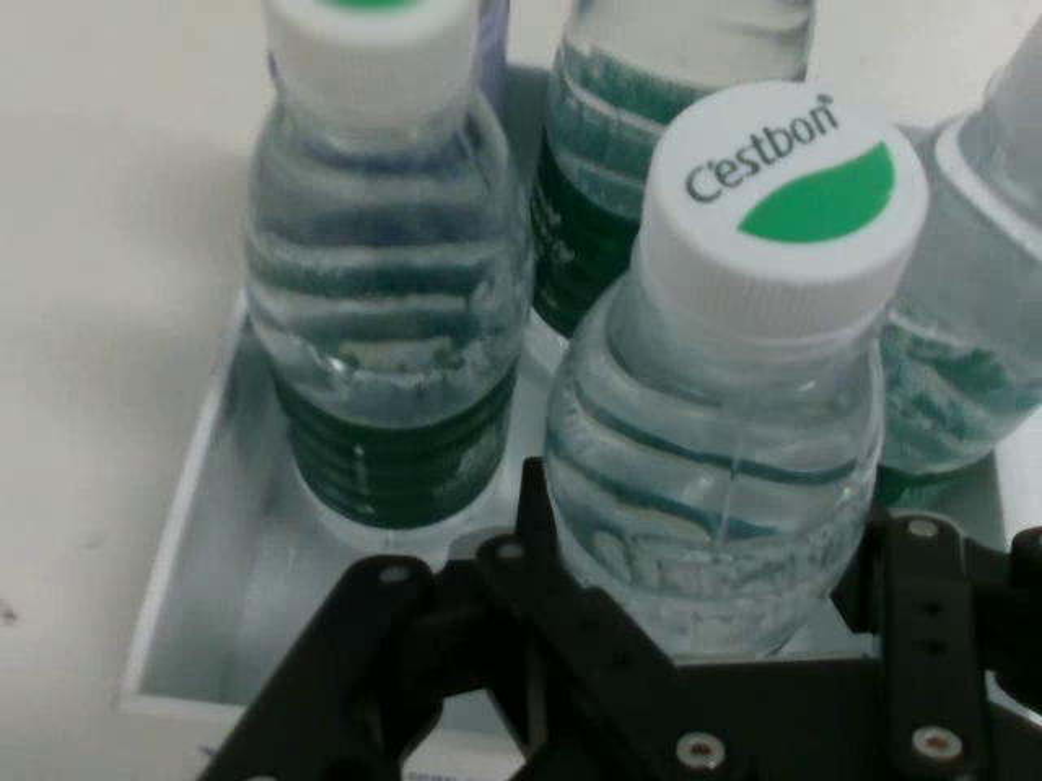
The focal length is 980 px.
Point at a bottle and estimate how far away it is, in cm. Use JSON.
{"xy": [388, 244], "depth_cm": 17.6}
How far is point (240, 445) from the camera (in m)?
0.253
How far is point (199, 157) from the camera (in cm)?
36.5
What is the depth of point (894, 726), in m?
0.099
